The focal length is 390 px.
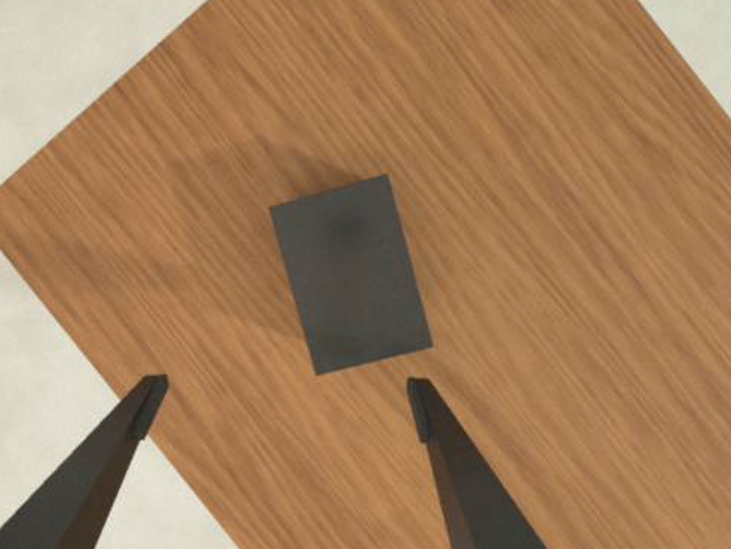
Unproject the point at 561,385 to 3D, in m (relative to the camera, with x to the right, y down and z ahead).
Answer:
(0.094, 0.054, 0.205)

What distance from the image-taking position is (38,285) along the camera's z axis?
184 millimetres

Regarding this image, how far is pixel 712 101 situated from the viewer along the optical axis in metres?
0.19

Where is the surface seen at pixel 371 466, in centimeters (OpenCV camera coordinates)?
(0.2, 9.8, 20.5)

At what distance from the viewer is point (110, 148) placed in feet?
0.58

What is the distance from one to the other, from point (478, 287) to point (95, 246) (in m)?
0.20

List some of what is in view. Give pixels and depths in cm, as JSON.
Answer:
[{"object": "block", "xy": [351, 275], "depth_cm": 15.4}]

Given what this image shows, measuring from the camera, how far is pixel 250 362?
0.20 metres

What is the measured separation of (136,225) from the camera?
7.23 inches

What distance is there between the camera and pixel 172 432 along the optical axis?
197 mm

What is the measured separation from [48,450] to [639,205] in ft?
1.07

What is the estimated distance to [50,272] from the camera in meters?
0.18

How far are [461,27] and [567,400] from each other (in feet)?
0.61

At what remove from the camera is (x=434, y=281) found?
0.20 m

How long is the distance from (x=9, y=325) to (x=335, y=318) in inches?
7.07
